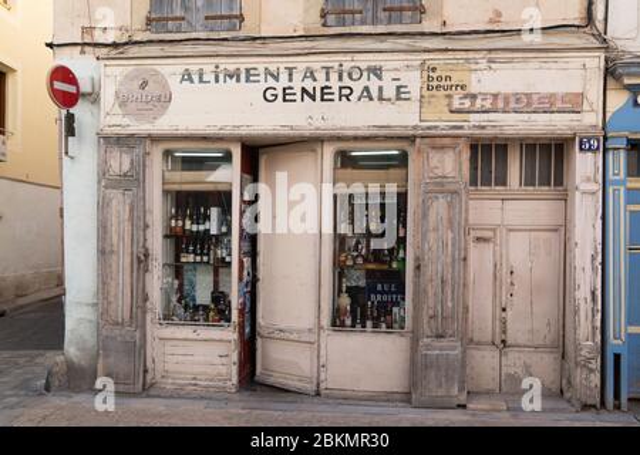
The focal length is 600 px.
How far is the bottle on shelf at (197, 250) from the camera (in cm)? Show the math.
Edges: (198, 239), (198, 262)
Real size: about 28.6 cm
Apparent size = 262 - 239 = 23 px
Distance from the camera = focal length * real size / apparent size = 600 * 28.6 / 23 = 746.1 cm
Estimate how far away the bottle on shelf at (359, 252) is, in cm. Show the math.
Edges: (359, 238), (357, 266)
Real size: about 33.2 cm
Apparent size = sqrt((359 - 357)^2 + (266 - 238)^2) = 28 px
Distance from the camera = focal length * real size / apparent size = 600 * 33.2 / 28 = 711.4 cm
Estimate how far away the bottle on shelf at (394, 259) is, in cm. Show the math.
Edges: (393, 250), (395, 269)
Real size: about 21.4 cm
Apparent size = sqrt((395 - 393)^2 + (269 - 250)^2) = 19 px
Distance from the camera = focal length * real size / apparent size = 600 * 21.4 / 19 = 675.8 cm
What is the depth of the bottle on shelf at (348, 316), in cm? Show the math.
Edges: (348, 305), (348, 327)
Real size: about 25.6 cm
Apparent size = 327 - 305 = 22 px
Distance from the camera = focal length * real size / apparent size = 600 * 25.6 / 22 = 698.2 cm
